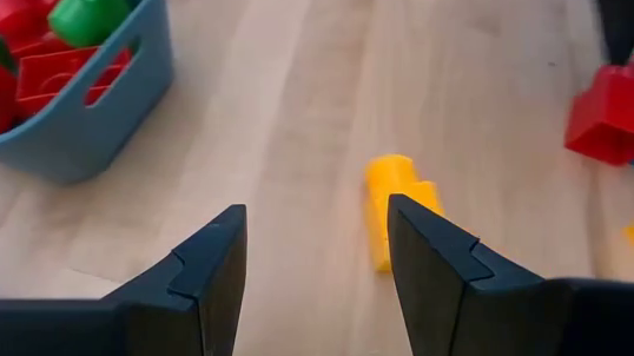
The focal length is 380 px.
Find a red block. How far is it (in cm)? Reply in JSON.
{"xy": [603, 123], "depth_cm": 20.2}
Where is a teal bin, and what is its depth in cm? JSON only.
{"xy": [64, 146], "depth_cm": 18.9}
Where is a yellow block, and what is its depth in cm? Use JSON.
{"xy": [391, 175], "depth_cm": 20.1}
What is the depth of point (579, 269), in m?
0.201
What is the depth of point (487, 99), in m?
0.249
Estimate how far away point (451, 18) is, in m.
0.280
